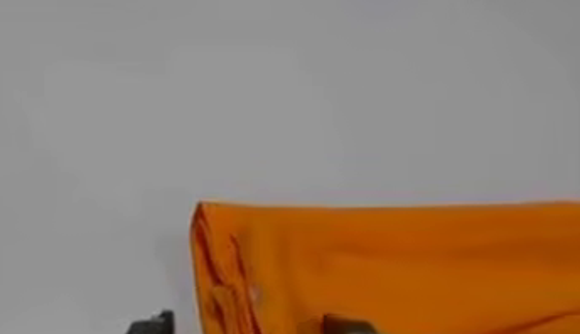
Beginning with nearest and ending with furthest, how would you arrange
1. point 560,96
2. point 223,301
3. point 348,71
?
point 223,301 < point 348,71 < point 560,96

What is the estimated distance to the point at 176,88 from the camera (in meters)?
0.33

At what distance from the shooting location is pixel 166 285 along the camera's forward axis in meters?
0.23

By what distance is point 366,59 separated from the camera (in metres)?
0.41

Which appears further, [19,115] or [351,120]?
[351,120]

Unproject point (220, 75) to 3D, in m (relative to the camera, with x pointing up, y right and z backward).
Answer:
(0.058, -0.045, -0.352)

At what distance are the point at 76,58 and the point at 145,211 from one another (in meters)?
0.12

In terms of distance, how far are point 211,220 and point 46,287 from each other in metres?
0.08

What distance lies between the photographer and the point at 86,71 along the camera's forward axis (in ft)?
1.04

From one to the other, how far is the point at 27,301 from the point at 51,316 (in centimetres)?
1.2

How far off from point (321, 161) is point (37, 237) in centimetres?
15.8

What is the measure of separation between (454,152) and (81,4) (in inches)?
10.36

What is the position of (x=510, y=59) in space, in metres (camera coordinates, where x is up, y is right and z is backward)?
(0.085, 0.174, -0.472)

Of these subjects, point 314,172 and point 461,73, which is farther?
point 461,73

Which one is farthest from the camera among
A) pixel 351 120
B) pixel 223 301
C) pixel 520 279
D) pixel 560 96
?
pixel 560 96

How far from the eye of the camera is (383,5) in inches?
19.05

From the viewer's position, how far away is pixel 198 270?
242 mm

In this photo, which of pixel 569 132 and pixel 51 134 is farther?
pixel 569 132

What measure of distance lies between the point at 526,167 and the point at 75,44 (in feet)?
0.96

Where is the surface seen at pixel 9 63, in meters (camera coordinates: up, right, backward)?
(0.060, -0.162, -0.306)

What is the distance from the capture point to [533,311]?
0.938ft

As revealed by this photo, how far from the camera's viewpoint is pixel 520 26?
0.53 metres

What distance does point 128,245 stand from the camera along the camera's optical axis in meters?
0.24
